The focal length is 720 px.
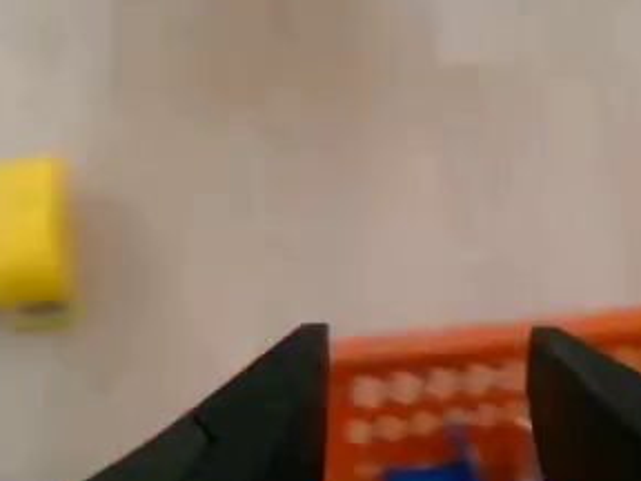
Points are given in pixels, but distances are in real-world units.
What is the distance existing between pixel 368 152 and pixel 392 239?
2.6 cm

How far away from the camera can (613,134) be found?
202mm

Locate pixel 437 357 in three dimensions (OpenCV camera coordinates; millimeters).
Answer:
(20, 19, 119)

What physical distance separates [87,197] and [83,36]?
0.05 m

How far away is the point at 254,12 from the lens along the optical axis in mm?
211

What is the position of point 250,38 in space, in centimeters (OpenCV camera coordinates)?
(-2.0, -5.8, 20.8)

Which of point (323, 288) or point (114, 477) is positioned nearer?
point (114, 477)

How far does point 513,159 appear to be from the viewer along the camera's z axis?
19.7cm

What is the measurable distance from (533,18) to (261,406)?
0.579 ft

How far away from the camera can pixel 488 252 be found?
18.7cm

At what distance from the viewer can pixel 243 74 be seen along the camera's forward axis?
20.3 centimetres

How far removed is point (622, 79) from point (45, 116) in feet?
0.54

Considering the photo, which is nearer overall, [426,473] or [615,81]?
[426,473]

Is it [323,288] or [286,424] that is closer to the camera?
[286,424]

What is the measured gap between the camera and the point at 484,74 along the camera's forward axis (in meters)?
0.21

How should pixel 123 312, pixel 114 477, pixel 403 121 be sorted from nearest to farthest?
pixel 114 477 < pixel 123 312 < pixel 403 121

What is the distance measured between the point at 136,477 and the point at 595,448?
1.99 inches

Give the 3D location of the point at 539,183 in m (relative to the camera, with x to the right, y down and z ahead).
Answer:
(0.060, -0.016, 0.195)

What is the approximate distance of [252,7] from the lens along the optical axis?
212 mm

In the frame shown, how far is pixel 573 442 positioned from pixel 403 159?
0.392ft

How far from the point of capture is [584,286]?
0.18 metres

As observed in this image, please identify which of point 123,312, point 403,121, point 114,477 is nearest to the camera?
point 114,477

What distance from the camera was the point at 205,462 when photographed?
66 millimetres
